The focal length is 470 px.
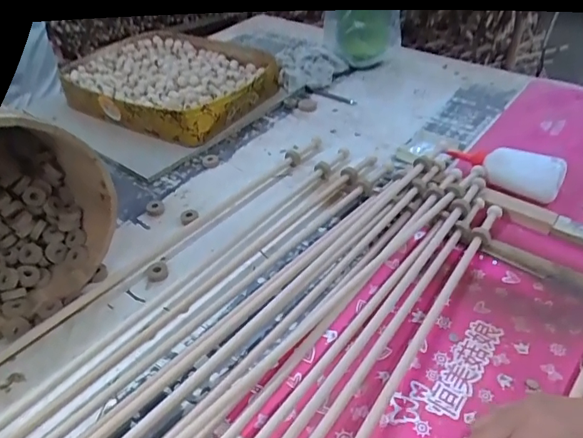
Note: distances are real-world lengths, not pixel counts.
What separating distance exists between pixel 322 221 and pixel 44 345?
362mm

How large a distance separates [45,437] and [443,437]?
14.06 inches

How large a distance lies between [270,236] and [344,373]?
0.747 feet

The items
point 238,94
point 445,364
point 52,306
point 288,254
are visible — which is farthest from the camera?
point 238,94

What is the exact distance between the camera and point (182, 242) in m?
0.626

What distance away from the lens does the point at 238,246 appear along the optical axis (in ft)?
2.048

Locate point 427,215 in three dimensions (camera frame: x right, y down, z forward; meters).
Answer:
(0.175, -0.004, 0.609)

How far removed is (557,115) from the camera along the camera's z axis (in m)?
0.839

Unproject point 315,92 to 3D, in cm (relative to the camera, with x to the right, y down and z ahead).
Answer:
(4.8, -25.3, 94.8)

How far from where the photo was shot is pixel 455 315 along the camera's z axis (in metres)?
0.518

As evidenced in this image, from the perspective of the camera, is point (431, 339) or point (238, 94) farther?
point (238, 94)

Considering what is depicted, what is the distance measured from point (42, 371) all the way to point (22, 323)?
0.212 feet

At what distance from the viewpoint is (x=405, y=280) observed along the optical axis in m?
0.544

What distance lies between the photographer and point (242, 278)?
573 mm

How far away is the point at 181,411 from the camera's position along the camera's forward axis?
17.51 inches

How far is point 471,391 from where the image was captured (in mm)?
452

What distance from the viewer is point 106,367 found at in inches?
19.00

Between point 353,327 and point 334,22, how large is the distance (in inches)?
30.07

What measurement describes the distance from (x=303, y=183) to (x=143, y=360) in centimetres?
35.1

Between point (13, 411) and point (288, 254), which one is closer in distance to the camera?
point (13, 411)

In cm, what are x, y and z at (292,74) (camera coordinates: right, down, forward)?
(0.2, -28.9, 95.2)

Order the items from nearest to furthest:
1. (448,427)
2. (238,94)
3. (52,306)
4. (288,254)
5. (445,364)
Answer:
(448,427) → (445,364) → (52,306) → (288,254) → (238,94)

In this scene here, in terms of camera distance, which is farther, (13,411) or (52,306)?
(52,306)
